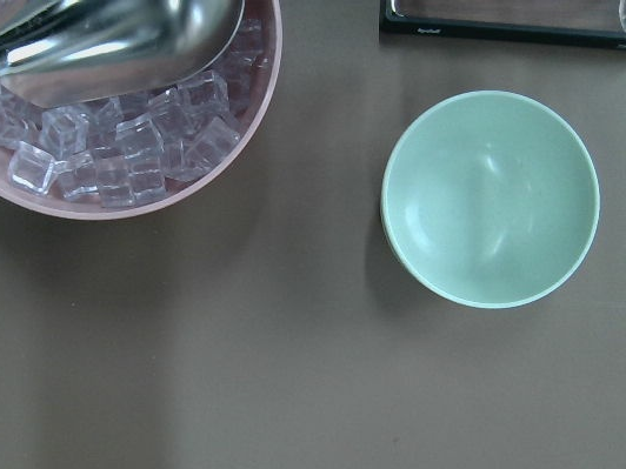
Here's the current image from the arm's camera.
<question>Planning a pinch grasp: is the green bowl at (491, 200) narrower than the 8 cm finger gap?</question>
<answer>No.</answer>
